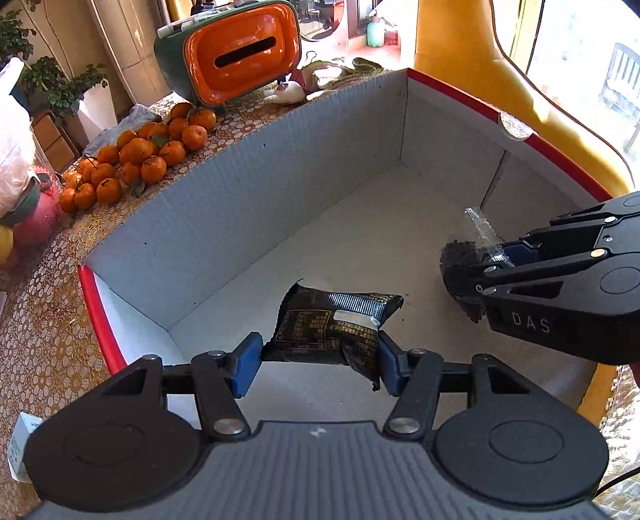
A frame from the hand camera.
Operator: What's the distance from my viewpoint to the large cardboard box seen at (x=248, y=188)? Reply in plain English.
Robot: It's 7.4 inches away.
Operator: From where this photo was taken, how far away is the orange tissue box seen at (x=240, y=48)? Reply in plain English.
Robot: That's 12.8 inches.
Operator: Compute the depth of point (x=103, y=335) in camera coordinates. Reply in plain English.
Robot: The camera is 4.3 inches from point (x=103, y=335).
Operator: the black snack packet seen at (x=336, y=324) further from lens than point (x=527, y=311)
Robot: yes
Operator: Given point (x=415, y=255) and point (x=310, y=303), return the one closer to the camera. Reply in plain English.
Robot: Point (x=310, y=303), it seems.
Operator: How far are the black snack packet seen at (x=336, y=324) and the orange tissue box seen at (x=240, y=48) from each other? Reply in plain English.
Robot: My estimate is 15.6 inches.
